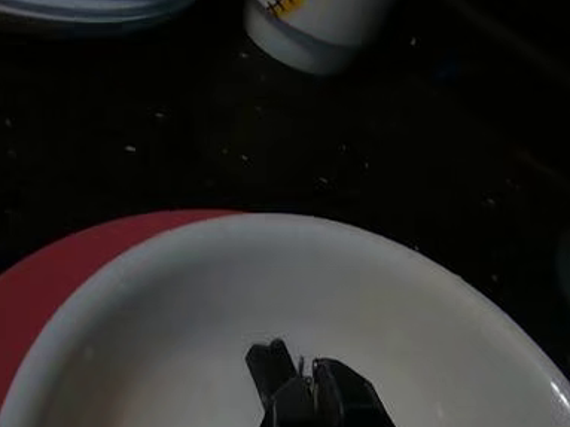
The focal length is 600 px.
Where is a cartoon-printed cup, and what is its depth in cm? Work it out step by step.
Position in the image: (316, 2)
Edges: (244, 12), (386, 12)
Size in pixels = 386 - 244 = 142 px
Physical size ≈ 6.7 cm
Depth = focal length * physical size / size in pixels = 600 * 6.7 / 142 = 28.3 cm
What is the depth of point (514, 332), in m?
0.17
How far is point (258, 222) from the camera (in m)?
0.16
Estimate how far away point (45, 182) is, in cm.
20.7
